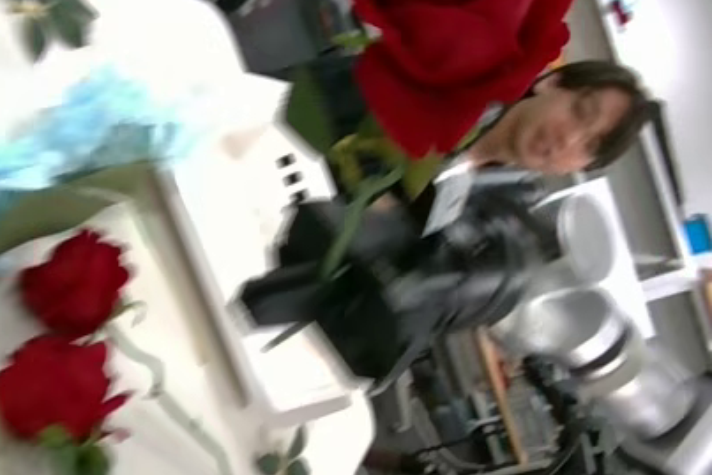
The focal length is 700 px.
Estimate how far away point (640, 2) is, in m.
4.554
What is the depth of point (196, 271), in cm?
75.2
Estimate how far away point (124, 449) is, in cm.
55.2
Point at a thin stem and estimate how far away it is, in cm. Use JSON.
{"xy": [156, 366], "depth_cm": 62.0}
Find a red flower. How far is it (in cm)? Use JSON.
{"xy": [80, 285], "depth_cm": 48.5}
